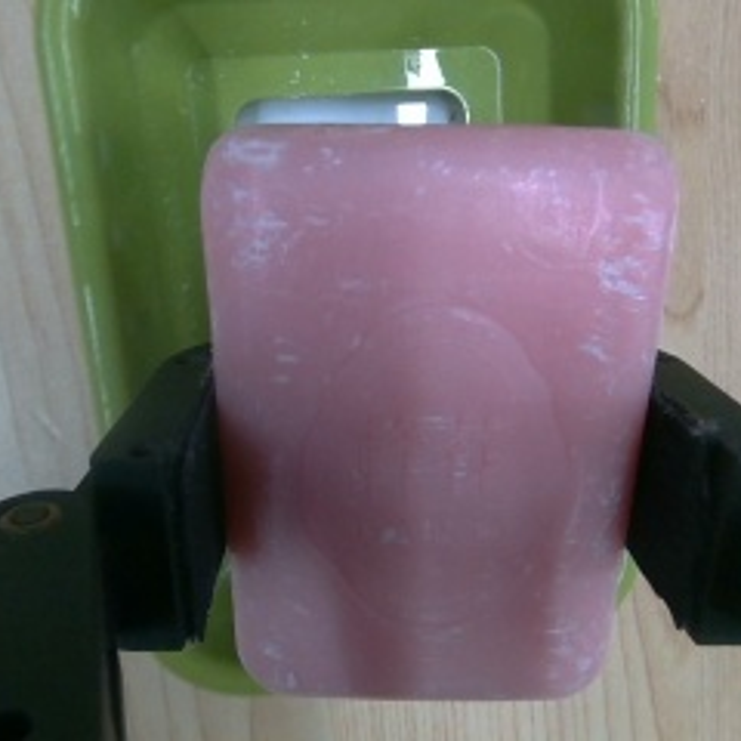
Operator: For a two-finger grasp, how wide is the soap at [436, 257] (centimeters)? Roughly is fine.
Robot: 5 cm.
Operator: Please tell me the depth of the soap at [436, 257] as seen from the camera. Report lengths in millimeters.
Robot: 64 mm.
